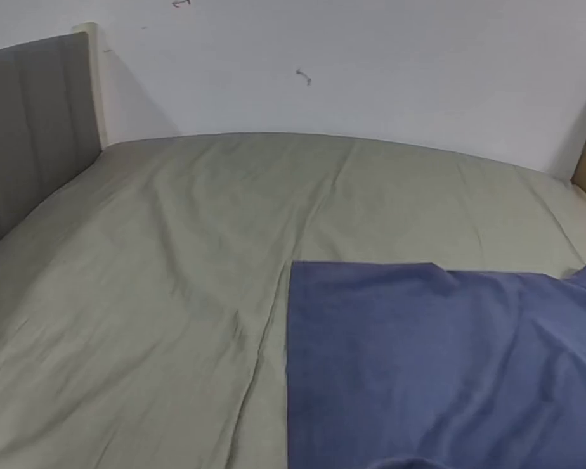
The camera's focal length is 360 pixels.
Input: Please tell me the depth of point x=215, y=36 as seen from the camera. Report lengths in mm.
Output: 904 mm
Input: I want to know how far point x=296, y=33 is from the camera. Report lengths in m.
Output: 0.898 m
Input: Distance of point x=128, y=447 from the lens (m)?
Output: 0.239 m
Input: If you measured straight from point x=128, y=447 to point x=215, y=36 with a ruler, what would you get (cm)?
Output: 97.4 cm
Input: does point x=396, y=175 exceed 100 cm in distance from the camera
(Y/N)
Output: N
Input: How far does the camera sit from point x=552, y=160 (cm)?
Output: 100.9 cm
